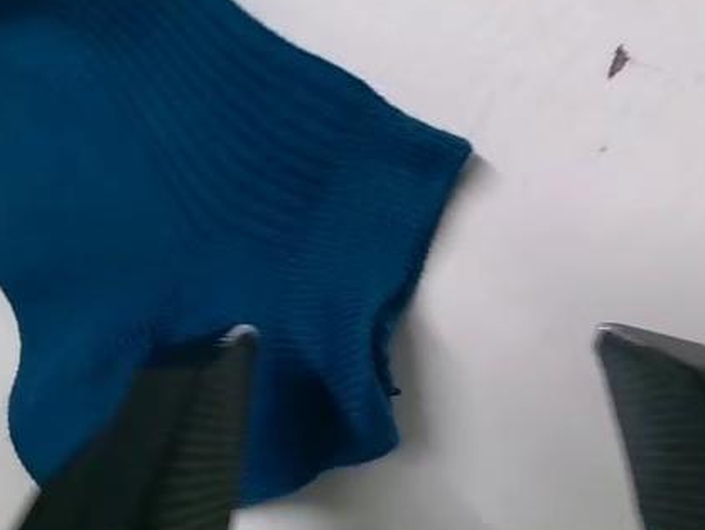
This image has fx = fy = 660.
What's the depth to point (363, 446) (meters)?
Answer: 0.109 metres
how far away is point (611, 115) from the camera in this shot
Give it in meters.
Answer: 0.118 metres
Looking at this photo, what's the depth of point (457, 507) (meters)?
Answer: 0.105 metres
Not the pixel distance, the real one: how far is point (538, 26) from point (457, 507) (meters)?
Answer: 0.091 metres
What's the camera depth reading for point (309, 281) (meters)?
Answer: 0.118 metres
the depth at point (613, 218) (meters)?
Answer: 0.112 metres
What is the distance between the camera and point (538, 26) (meters)?
Answer: 0.127 metres
Any idea how far point (611, 115) is from point (613, 218) (meters)?
Answer: 0.020 metres
